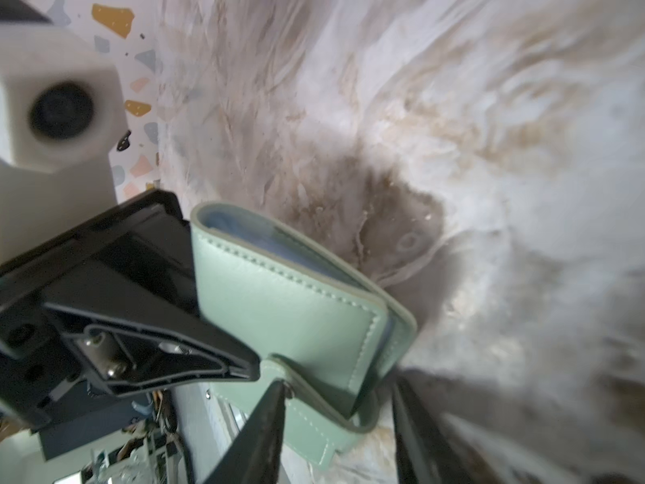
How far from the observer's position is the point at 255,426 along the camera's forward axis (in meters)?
0.073

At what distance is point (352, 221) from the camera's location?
10.5cm

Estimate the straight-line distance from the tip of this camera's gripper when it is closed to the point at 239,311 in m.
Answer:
0.043

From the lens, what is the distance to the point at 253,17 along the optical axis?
0.158 m

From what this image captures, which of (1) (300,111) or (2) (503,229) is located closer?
(2) (503,229)

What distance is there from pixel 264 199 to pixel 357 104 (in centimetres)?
8.9

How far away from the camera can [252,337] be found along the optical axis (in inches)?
4.07

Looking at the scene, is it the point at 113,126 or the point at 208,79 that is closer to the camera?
the point at 113,126

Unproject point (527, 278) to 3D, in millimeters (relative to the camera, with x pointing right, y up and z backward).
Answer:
(47, -8, -59)

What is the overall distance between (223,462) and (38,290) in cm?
9.2

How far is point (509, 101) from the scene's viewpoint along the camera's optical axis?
59mm

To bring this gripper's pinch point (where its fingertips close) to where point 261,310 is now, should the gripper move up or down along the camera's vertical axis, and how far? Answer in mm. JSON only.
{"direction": "up", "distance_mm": 28}

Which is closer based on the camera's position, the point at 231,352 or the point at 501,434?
the point at 501,434

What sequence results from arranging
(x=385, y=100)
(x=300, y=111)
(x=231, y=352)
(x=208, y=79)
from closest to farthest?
(x=385, y=100), (x=231, y=352), (x=300, y=111), (x=208, y=79)

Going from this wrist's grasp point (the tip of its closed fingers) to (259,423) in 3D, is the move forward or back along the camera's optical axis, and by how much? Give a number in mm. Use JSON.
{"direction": "back", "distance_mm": 20}

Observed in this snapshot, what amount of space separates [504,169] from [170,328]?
119mm

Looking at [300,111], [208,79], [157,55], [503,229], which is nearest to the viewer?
[503,229]

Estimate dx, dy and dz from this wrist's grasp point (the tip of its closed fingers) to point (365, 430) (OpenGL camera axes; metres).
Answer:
(0.010, -0.013, 0.000)

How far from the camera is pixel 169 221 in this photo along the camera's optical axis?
0.467 ft

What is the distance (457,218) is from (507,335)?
30 millimetres

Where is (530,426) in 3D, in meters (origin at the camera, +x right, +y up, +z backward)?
(0.049, -0.041, -0.062)

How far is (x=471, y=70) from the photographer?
65mm

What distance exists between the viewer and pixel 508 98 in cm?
5.9

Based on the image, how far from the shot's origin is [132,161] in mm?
556

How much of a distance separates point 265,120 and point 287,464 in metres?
0.201

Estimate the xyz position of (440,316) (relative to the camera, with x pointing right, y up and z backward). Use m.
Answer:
(0.035, -0.020, -0.078)

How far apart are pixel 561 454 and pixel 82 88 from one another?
159 millimetres
